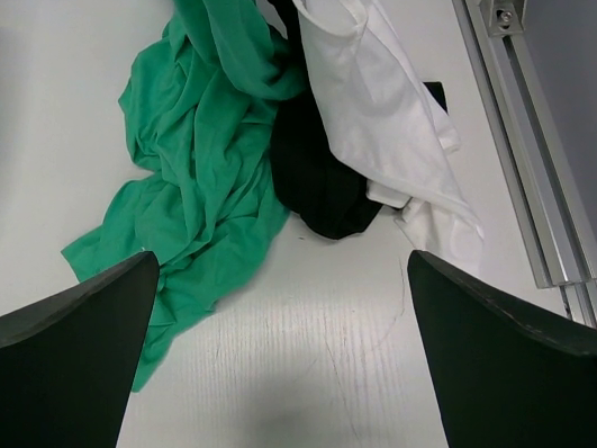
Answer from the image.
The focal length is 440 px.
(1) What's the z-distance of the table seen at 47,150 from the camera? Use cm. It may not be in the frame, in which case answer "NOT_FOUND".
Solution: 42.6cm
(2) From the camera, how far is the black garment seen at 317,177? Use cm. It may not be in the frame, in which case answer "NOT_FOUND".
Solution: 34.3cm
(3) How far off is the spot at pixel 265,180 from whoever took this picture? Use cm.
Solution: 38.0cm
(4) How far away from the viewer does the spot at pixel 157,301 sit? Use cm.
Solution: 35.2cm
